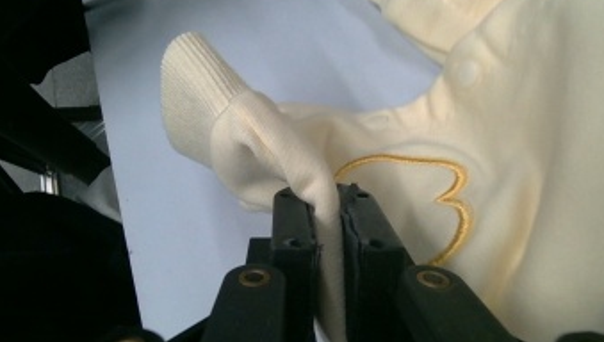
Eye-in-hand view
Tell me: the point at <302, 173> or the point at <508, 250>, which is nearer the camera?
point at <302, 173>
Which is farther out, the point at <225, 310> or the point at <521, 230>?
point at <521, 230>
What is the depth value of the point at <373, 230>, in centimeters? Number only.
8.0
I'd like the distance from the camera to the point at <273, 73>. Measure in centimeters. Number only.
20.5
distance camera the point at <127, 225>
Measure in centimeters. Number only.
21.2
